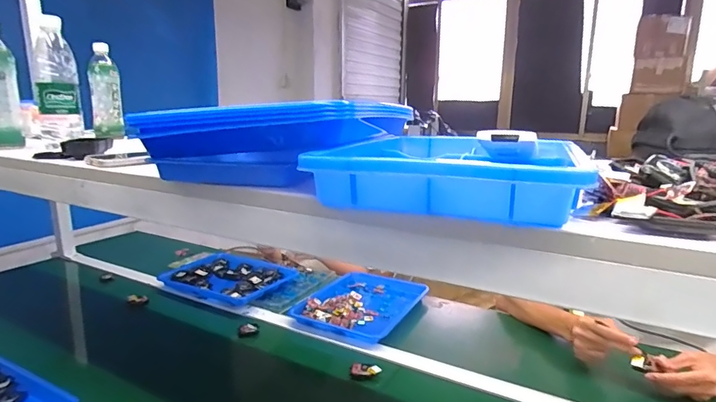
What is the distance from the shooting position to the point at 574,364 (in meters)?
0.90

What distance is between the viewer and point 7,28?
1.13 meters

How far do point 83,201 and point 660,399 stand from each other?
40.23 inches

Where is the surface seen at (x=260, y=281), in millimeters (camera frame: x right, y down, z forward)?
(-253, 209, 1132)

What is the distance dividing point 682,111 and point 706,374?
0.45 meters

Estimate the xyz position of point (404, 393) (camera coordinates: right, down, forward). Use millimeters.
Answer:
(83, 345, 781)

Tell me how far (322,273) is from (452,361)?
465 mm

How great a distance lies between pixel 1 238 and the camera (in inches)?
68.04

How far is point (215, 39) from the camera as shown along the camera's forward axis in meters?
2.35

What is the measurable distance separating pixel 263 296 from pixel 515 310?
60.6cm

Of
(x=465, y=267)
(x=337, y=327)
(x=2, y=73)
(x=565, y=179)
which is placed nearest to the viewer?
(x=565, y=179)

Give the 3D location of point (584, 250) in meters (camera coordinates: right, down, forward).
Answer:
(0.151, 0.033, 0.291)

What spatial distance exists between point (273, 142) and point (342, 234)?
159mm

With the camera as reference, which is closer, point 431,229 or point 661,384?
point 431,229

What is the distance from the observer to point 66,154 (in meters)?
0.63

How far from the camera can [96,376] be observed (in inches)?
57.21

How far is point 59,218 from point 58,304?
0.28 meters

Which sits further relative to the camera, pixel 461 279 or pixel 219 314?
pixel 219 314

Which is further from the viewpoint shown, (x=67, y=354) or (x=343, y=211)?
(x=67, y=354)

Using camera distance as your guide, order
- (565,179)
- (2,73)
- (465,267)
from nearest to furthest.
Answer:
1. (565,179)
2. (465,267)
3. (2,73)

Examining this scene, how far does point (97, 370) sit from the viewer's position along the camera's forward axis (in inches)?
57.10

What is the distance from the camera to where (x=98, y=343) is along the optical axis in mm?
1403

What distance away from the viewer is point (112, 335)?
143.4cm
